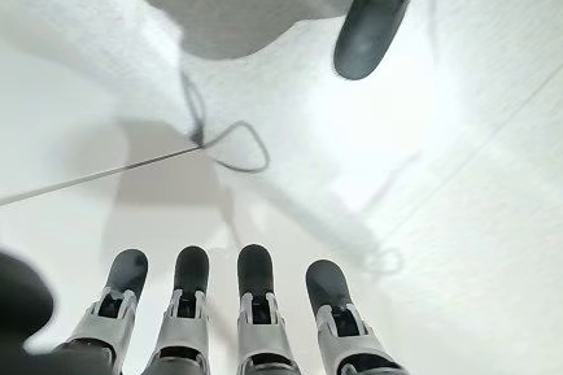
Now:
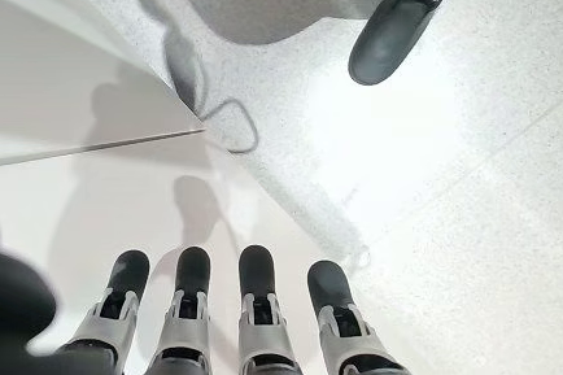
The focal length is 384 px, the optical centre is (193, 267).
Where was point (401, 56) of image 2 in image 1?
[384, 47]
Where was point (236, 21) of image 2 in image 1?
[214, 38]
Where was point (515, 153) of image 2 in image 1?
[521, 126]
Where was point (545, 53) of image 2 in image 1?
[535, 21]
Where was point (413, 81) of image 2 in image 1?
[401, 69]
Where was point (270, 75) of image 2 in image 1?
[255, 86]
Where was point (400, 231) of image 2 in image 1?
[412, 222]
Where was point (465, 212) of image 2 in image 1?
[478, 193]
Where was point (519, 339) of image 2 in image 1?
[559, 319]
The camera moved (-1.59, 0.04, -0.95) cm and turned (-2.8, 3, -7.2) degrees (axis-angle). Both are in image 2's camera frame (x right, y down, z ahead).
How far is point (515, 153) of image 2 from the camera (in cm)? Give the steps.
Same point in image 1: (521, 126)
Lens distortion: small
Corrected for the turn = (521, 126) rotated by (2.8, -3, 7.2) degrees = (508, 151)
Disparity in x = 508 - 515 = -7 px, too small to triangulate
Estimated depth ≈ 49.8 cm
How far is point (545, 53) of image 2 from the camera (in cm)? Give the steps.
Same point in image 1: (535, 21)
Lens distortion: too large to triangulate
Estimated depth ≈ 45.0 cm
